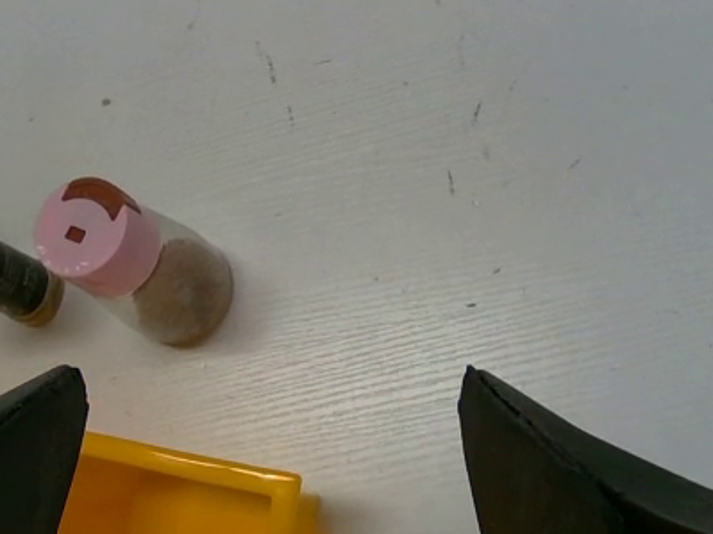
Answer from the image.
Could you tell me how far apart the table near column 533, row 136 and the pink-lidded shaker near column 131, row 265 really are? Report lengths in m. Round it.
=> 0.22
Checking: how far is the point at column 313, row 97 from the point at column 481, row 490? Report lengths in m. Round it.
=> 0.32
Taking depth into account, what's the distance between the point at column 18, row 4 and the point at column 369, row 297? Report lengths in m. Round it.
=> 0.34
